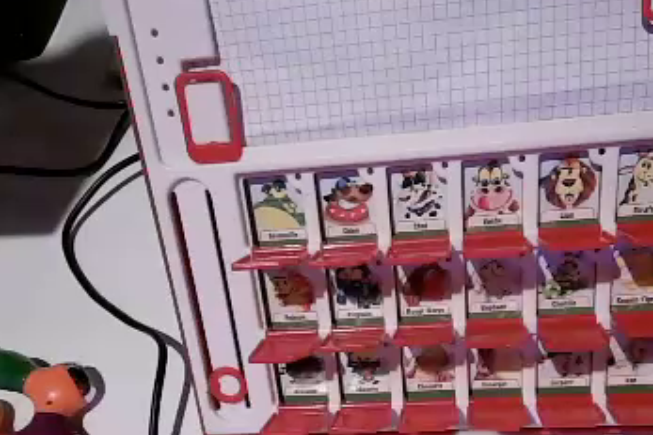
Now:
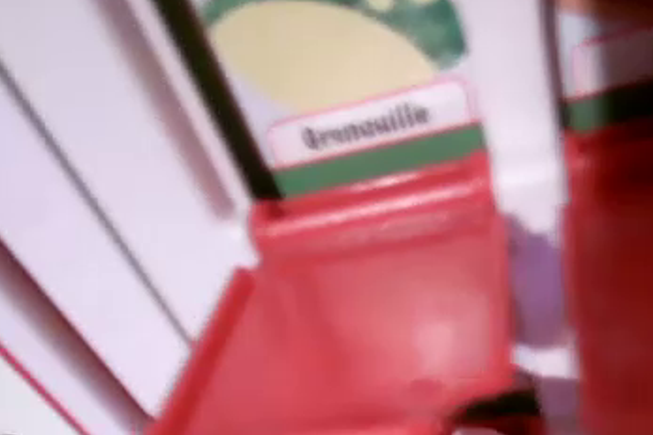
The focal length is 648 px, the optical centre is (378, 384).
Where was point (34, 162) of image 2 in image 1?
[204, 227]
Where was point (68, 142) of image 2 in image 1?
[215, 224]
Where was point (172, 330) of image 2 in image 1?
[219, 278]
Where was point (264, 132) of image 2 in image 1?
[259, 231]
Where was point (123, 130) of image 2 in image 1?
[229, 223]
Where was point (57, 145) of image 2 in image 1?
[212, 224]
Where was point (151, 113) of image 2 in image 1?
[237, 221]
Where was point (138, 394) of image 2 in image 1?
[199, 301]
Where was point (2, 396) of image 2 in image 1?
[90, 348]
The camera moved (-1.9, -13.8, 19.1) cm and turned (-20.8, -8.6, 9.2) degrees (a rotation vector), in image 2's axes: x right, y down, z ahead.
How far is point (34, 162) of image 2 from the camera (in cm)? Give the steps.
Match in image 1: (204, 227)
Lens distortion: small
Without the rotation = (204, 227) rotated by (20.8, 8.6, -9.2) degrees = (240, -19)
Parallax in x = 240 - 34 = 206 px
Pixels from centre = 240 - 378 = -138 px
Depth = (focal length · move right - pixels from centre · move ahead) / parallax = (648 · (-1.9) - (-138) · 19.1) / 206 = (-1231.2 - (-2635.8)) / 206 = 1404.6 / 206 = 6.8 cm
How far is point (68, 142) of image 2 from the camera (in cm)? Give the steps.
Match in image 1: (215, 224)
Lens distortion: small
Without the rotation = (215, 224) rotated by (20.8, 8.6, -9.2) degrees = (251, -26)
Parallax in x = 251 - 68 = 183 px
Pixels from centre = 251 - 378 = -127 px
Depth = (focal length · move right - pixels from centre · move ahead) / parallax = (648 · (-1.9) - (-127) · 19.1) / 183 = (-1231.2 - (-2425.7)) / 183 = 1194.5 / 183 = 6.5 cm
